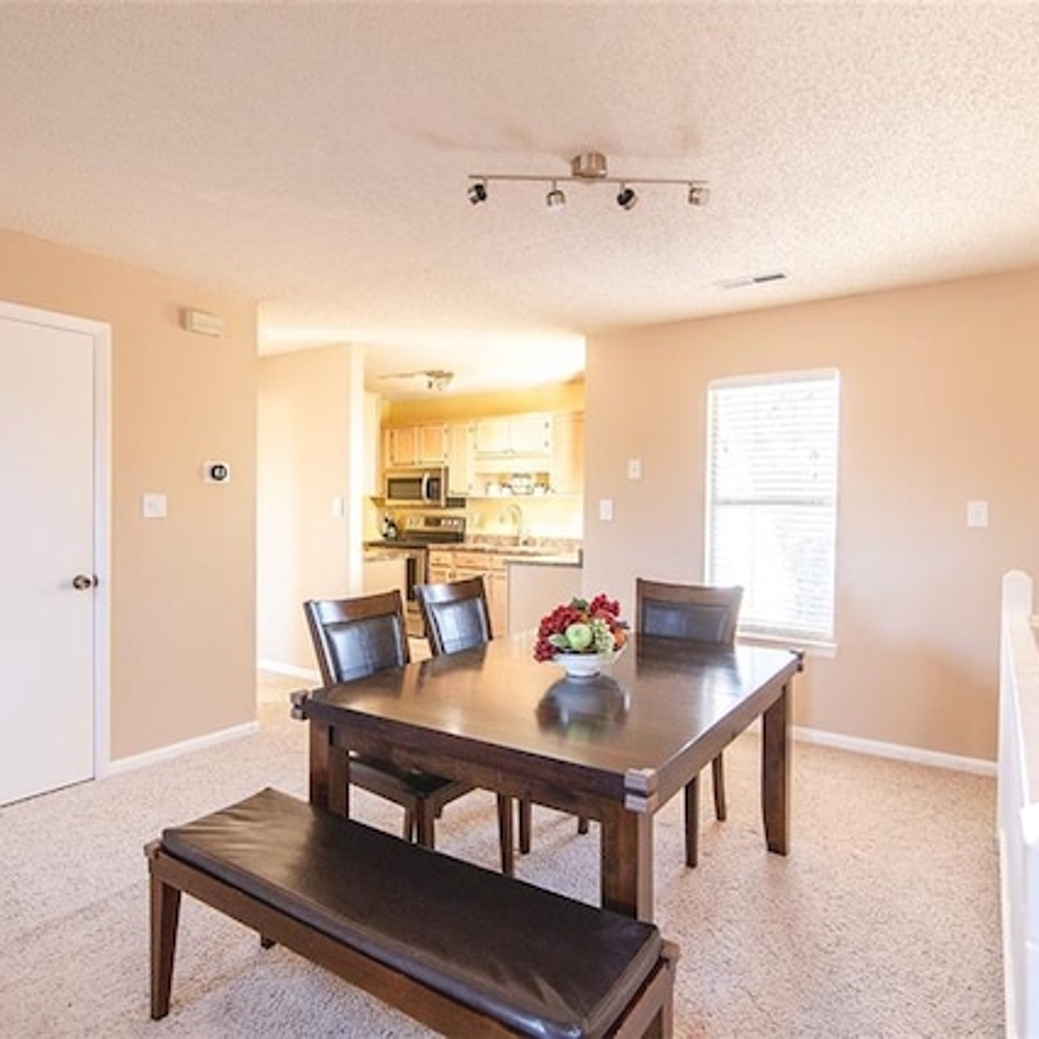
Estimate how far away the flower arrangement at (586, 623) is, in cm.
221.3
